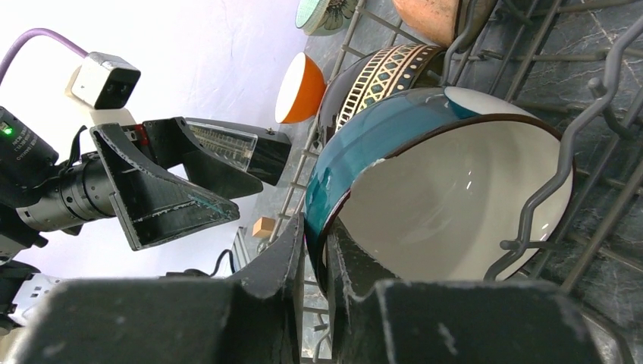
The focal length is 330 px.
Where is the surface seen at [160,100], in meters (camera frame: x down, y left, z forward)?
(-0.185, 0.358, 0.731)

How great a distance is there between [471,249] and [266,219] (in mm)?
457

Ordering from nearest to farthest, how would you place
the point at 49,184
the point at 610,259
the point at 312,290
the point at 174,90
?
the point at 610,259 → the point at 49,184 → the point at 312,290 → the point at 174,90

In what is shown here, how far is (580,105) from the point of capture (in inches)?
6.71

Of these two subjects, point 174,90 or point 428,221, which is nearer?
point 428,221

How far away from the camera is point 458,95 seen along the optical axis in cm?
12.7

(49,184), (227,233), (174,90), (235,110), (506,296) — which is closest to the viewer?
(506,296)

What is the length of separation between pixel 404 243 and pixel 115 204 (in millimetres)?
215

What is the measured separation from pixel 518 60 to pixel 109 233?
853 millimetres

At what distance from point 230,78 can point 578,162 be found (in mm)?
735

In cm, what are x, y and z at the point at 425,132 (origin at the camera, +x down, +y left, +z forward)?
(-1.7, -3.5, 10.8)

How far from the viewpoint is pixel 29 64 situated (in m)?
0.640

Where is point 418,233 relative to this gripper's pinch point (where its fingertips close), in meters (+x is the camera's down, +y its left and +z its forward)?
(0.012, -0.057, 0.034)

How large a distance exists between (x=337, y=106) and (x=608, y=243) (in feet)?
0.478

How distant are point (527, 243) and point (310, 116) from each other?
426 millimetres

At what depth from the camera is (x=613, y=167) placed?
5.92 inches

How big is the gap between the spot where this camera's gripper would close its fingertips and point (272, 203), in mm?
502

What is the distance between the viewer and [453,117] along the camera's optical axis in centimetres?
11.1

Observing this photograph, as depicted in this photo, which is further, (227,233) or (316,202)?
(227,233)

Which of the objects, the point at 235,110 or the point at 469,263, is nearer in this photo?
the point at 469,263

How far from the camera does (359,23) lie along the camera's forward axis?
483 millimetres

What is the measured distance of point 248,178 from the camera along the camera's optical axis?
1.155 feet

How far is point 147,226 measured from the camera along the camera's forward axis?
0.863ft

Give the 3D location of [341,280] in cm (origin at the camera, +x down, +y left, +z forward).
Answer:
(2.3, -0.5, 7.6)

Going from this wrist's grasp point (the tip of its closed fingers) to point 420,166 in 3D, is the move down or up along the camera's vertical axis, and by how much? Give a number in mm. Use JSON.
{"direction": "up", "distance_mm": 25}

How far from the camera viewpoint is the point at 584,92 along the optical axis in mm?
171

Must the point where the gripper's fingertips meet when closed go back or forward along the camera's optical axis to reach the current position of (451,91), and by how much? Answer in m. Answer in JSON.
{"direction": "back", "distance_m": 0.018}
